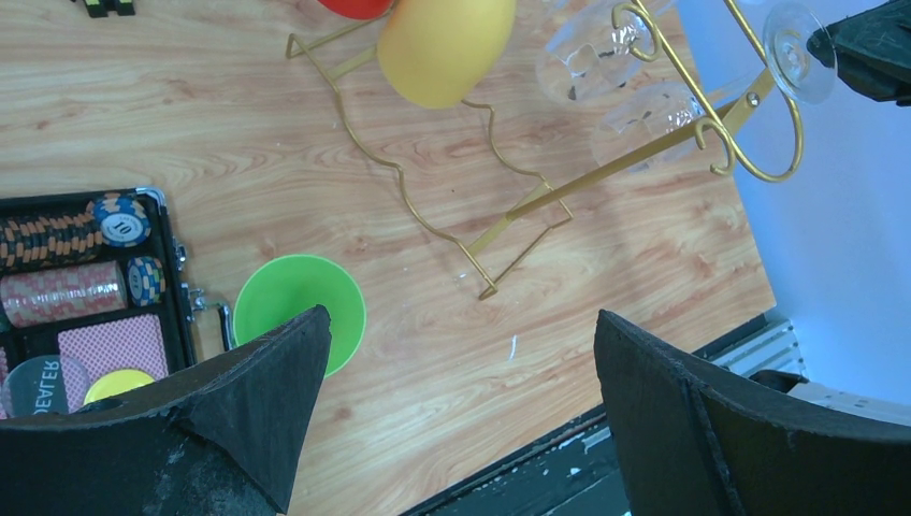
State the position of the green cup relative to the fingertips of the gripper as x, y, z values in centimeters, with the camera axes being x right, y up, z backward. (-11.2, 0.4, -17.0)
